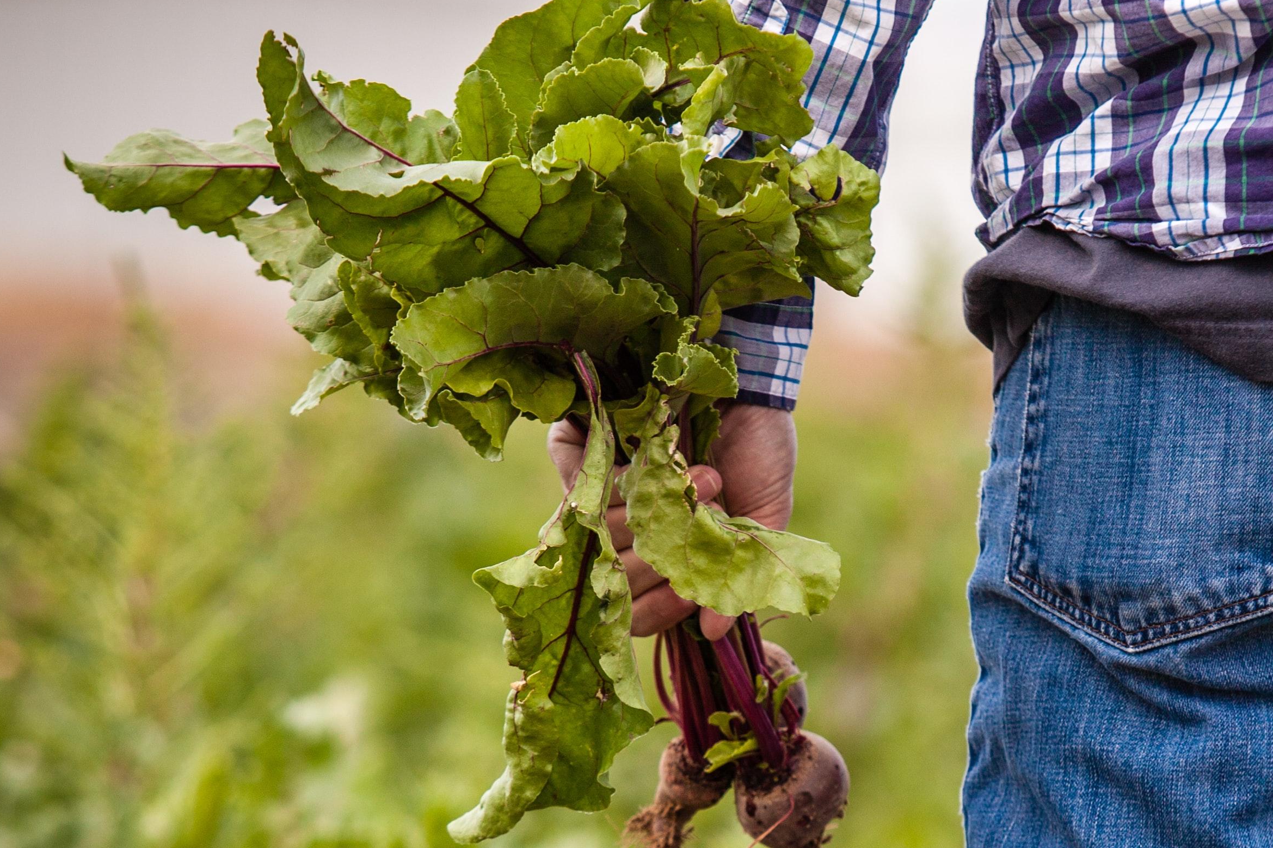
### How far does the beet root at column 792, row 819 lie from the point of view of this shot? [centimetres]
~186.7 centimetres.

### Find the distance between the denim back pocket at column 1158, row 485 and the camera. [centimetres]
~167.6 centimetres.

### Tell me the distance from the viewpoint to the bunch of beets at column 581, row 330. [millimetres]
~1722 millimetres.

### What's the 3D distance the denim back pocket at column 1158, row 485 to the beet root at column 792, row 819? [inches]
~12.0 inches.

